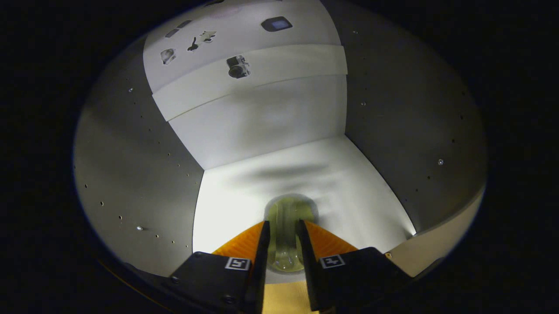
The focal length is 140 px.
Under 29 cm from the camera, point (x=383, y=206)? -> yes
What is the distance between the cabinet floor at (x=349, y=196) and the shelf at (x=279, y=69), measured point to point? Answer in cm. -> Straight line: 25.2 cm.
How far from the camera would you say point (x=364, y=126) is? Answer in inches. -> About 8.7 in from the camera.
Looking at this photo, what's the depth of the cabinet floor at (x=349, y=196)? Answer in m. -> Roughly 0.196 m.
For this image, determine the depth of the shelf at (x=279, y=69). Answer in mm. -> 182 mm, roughly.
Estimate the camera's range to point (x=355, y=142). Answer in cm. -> It's about 27.1 cm away.
